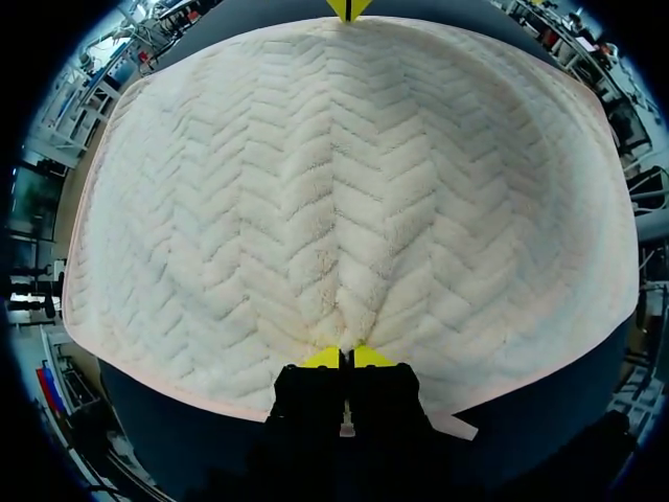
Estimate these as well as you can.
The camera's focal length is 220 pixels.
how far away is the surface at column 305, row 169 from the camera in this shot
Round it.

approximately 10cm

how far away is the surface at column 341, row 246 from the camera in this shot
Round it.

approximately 10cm

how far away is the surface at column 406, row 314 from the camera in this shot
Round it.

approximately 9cm

how far away is the surface at column 324, row 196 from the camera in this shot
Round it.

approximately 10cm

how far away is the surface at column 418, row 178 from the camera in this shot
Round it.

approximately 10cm

